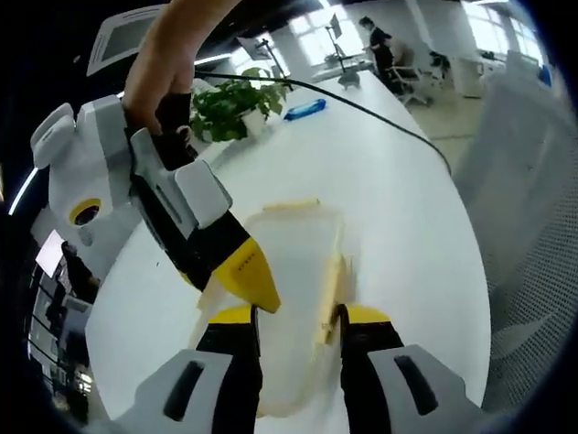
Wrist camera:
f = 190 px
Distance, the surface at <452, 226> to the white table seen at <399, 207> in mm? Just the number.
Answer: 75
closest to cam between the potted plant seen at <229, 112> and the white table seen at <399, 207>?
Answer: white table
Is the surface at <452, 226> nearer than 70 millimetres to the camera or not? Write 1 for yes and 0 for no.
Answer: 0
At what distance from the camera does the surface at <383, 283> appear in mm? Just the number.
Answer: 164
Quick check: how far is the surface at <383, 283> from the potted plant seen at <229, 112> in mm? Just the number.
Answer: 657
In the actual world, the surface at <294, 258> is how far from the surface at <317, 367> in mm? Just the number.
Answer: 132
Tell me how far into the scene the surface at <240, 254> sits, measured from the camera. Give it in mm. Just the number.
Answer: 96
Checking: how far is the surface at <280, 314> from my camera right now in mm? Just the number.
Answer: 189
